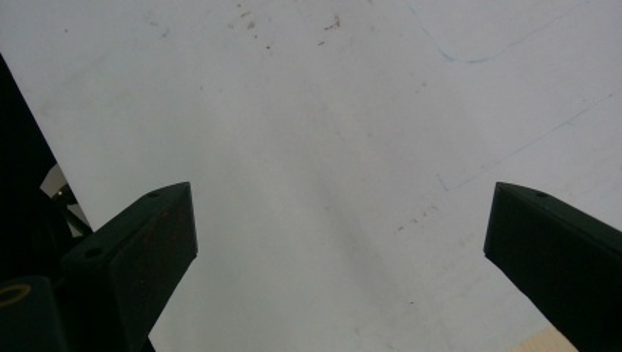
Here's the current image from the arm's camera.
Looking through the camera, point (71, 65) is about 25.2 cm away.
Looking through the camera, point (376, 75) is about 24.7 cm away.
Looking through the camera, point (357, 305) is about 23.9 cm away.
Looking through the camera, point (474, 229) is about 24.0 cm away.
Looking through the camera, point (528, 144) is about 24.3 cm away.
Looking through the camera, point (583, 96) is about 24.5 cm away.
